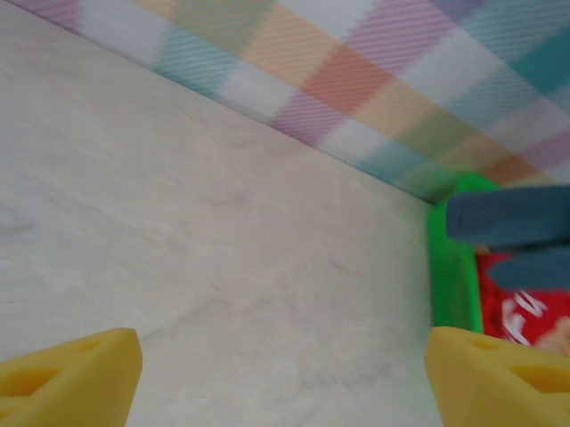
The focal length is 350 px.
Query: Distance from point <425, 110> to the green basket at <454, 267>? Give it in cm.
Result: ~24.6 cm
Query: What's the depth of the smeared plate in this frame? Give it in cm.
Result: Not in the image
